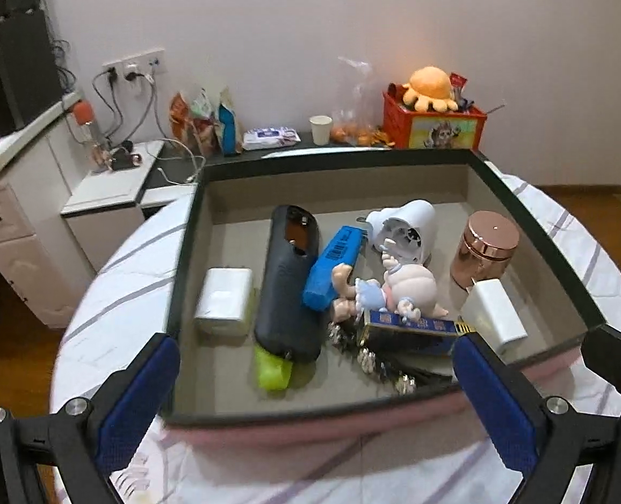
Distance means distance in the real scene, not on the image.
1. Can you measure the spot at pixel (323, 39) to the spot at pixel (136, 491)? No need to be exact.
47 inches.
2. Can you measure the spot at pixel (145, 208) to the spot at pixel (501, 196)? No need to be exact.
37 inches.
3. Can you measure the spot at pixel (131, 103) to the spot at pixel (246, 390)? No need to be exact.
47 inches.
4. Where along the depth axis is the spot at pixel (323, 39), counting from the camera? No need to be exact.
38 inches.
5. Estimate the camera's range to the spot at pixel (246, 390). No need to be exact.
8 inches.
